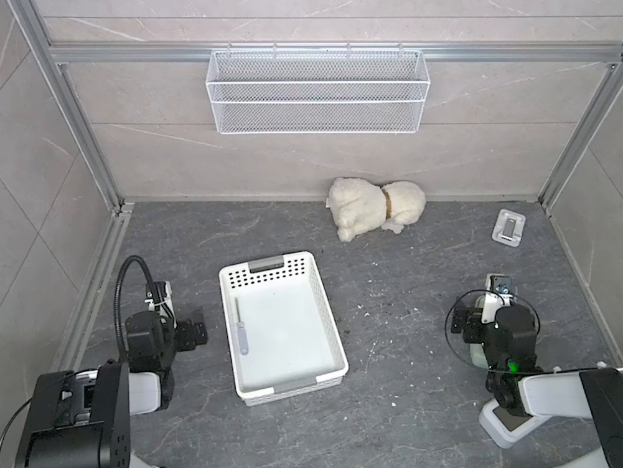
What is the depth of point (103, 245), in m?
1.20
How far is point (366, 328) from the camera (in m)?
0.99
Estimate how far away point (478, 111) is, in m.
1.07
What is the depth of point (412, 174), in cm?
121.9
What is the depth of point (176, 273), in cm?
108.6
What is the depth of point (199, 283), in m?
1.06
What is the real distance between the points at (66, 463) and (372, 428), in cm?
56.1
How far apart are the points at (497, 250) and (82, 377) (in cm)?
95.9
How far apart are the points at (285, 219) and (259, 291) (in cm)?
23.5
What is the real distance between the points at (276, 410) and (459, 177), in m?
0.76
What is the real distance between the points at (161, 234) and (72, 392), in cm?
68.2
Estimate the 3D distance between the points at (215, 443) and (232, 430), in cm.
3.7
